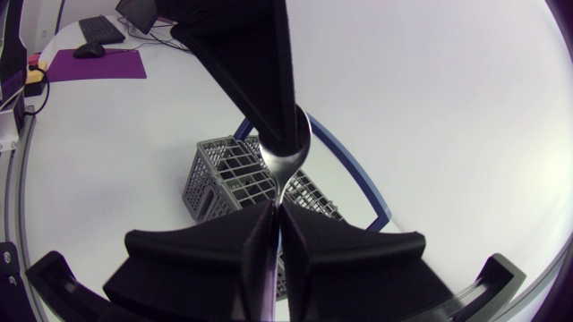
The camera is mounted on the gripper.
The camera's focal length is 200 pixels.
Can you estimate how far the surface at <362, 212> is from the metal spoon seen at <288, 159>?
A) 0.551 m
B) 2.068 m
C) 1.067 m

A

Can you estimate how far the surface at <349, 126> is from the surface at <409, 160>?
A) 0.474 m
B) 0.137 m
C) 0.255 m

C

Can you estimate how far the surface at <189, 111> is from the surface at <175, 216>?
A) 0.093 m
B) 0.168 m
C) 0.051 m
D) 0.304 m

D

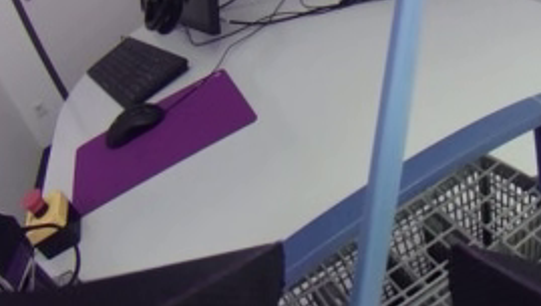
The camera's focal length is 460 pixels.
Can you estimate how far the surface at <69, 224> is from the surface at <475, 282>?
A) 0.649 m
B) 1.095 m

A

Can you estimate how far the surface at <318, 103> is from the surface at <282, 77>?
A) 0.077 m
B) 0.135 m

B

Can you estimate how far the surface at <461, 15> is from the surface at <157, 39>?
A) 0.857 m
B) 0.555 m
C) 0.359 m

A

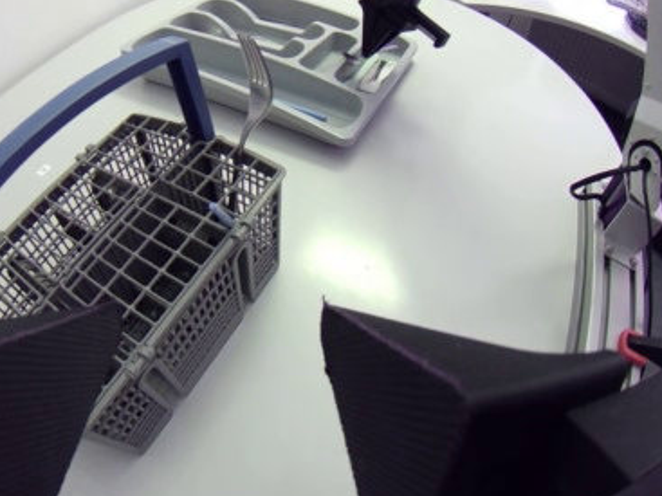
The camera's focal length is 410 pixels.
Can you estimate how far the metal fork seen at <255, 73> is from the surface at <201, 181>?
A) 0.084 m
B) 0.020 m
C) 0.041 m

A

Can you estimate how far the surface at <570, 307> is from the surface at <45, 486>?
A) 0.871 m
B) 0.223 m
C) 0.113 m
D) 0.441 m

D

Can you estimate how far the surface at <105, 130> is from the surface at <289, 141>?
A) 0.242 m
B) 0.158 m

A

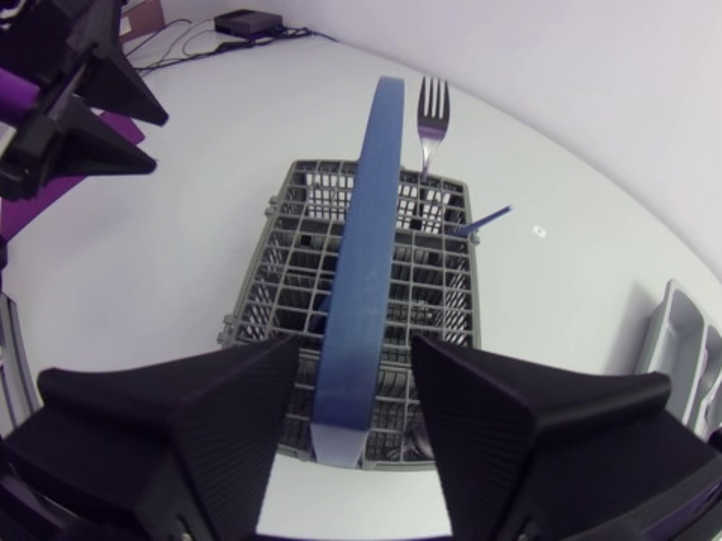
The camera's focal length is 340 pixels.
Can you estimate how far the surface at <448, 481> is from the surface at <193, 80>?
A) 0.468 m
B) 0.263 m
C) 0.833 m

C

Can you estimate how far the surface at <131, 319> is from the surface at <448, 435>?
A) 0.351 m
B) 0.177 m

A

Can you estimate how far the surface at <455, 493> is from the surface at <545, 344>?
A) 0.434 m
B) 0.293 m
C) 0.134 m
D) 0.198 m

B

